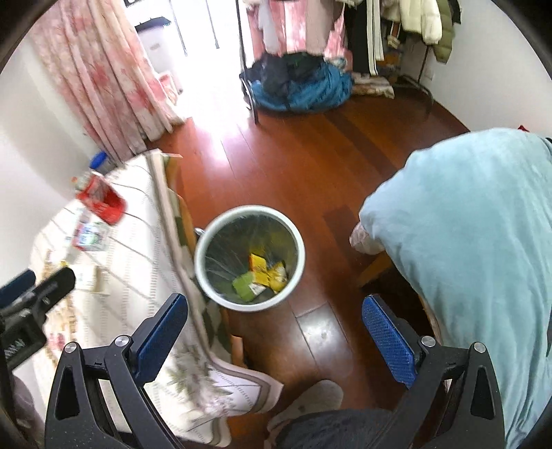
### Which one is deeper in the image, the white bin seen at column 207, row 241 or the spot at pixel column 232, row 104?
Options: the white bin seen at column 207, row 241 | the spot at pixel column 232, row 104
the spot at pixel column 232, row 104

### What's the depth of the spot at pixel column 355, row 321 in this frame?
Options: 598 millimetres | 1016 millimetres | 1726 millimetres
598 millimetres

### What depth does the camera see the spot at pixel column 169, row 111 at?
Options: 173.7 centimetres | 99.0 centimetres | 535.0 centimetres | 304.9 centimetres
99.0 centimetres

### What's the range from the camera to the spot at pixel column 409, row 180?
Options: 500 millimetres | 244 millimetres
244 millimetres

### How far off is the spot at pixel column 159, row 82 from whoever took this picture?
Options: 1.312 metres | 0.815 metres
0.815 metres

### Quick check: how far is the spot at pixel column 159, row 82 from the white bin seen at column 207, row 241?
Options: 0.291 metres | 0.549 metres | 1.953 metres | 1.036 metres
1.036 metres

